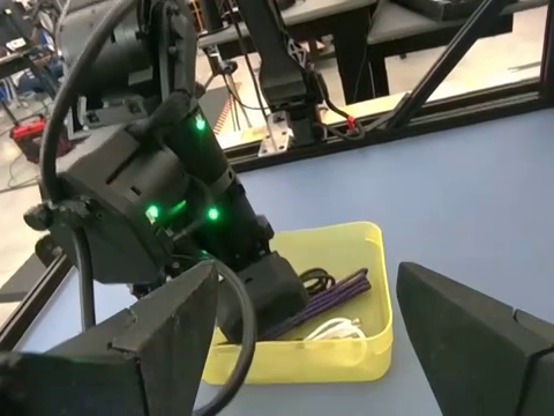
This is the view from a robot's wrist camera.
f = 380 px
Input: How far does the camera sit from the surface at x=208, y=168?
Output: 25.1 cm
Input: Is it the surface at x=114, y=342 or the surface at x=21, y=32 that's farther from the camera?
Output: the surface at x=21, y=32
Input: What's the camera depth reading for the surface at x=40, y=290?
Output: 50.9 cm
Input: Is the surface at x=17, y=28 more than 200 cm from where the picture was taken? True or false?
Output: true
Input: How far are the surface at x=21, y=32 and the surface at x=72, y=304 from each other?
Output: 428.5 cm
